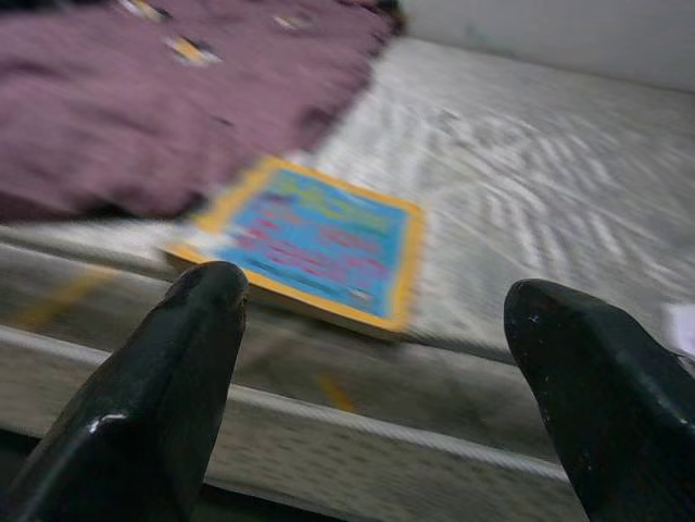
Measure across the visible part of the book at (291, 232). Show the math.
Actual size ≈ 16.5 cm
Edge pixels: (209, 204), (416, 275)
Size in pixels = √((416 - 209)² + (275 - 204)²) = 219 px
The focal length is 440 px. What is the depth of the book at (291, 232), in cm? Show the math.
Distance from the camera = focal length × actual size / size in pixels = 440 × 16.5 / 219 = 33.2 cm
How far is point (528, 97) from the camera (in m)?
0.917
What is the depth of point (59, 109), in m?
0.334
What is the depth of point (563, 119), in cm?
80.9
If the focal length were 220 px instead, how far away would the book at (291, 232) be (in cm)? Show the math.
Distance from the camera = focal length × actual size / size in pixels = 220 × 16.5 / 219 = 16.6 cm
